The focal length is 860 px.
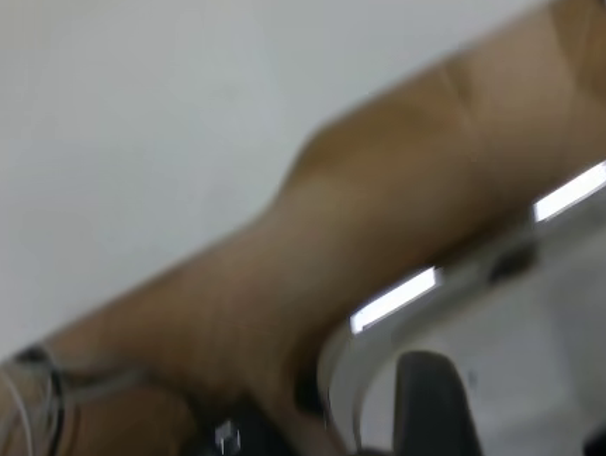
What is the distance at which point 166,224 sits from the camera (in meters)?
0.43

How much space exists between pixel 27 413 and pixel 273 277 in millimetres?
389

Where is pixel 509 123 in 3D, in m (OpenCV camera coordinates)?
(0.317, -0.162, 1.332)

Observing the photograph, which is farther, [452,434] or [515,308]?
[515,308]

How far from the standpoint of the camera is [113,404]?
3.991 feet

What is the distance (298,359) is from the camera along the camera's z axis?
4.148 ft

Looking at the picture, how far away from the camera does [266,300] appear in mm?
1252

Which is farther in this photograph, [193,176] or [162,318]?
[162,318]

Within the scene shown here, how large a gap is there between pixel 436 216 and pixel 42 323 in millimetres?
942

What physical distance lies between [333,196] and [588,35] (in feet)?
1.57

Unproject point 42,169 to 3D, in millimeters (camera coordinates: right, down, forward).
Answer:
(-128, -29, 423)

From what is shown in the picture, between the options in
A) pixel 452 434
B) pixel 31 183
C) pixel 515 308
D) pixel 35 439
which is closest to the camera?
pixel 452 434

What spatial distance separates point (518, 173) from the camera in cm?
133.3

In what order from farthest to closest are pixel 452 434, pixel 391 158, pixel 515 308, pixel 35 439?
1. pixel 391 158
2. pixel 35 439
3. pixel 515 308
4. pixel 452 434

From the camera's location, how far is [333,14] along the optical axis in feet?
1.44

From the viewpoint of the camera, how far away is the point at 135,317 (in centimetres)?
121.9

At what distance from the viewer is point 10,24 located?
421mm

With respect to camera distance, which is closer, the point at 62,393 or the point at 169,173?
the point at 169,173

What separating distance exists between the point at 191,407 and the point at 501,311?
2.304ft

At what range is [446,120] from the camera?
1312 mm

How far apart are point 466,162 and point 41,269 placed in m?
0.98

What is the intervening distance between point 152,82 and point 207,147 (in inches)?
1.66

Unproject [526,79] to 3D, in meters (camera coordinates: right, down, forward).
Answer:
(0.344, -0.229, 1.337)
